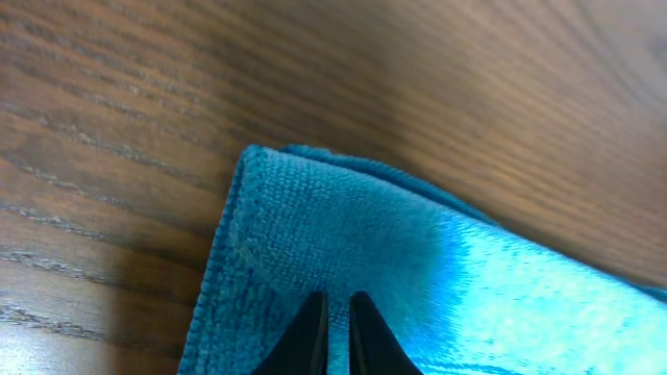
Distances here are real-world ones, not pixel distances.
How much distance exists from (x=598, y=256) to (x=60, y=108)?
0.248m

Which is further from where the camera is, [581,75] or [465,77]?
[581,75]

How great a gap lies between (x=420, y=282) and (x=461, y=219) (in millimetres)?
24

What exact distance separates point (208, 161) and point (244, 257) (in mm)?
33

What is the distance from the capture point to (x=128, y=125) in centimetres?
9.1

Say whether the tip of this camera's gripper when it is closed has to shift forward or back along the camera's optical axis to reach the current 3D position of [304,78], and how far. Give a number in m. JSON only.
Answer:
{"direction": "forward", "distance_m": 0.019}

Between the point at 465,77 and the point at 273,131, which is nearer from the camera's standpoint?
the point at 273,131

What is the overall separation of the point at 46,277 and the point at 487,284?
12.5 centimetres

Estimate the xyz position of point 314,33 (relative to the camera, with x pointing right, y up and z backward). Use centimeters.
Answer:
(-0.8, 5.4, -11.7)

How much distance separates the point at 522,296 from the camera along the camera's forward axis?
0.120 metres

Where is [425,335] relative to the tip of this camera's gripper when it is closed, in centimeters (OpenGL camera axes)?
(3.0, -1.4, -1.3)

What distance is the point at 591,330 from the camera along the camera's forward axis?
0.139 meters

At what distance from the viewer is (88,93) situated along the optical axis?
0.286ft

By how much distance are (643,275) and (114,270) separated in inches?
11.04

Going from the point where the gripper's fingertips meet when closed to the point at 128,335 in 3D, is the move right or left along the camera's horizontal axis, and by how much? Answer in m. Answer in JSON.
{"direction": "left", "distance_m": 0.053}

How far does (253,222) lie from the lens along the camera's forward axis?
0.083m

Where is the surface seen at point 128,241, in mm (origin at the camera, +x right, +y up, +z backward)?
(-55, -14, -89)

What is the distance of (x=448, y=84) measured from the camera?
0.475ft

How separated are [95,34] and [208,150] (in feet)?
0.134

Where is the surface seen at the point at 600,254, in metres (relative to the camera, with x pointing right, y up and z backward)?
(0.150, -0.038, -0.190)

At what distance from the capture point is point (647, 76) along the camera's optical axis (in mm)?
229

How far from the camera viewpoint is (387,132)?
12.9cm

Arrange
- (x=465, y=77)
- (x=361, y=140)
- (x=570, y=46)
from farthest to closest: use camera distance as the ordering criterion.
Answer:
(x=570, y=46) > (x=465, y=77) > (x=361, y=140)

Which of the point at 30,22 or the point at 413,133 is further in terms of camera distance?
the point at 413,133

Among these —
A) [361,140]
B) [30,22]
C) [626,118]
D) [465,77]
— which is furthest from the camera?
[626,118]

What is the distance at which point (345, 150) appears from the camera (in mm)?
120

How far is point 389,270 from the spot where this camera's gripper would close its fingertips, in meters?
0.019
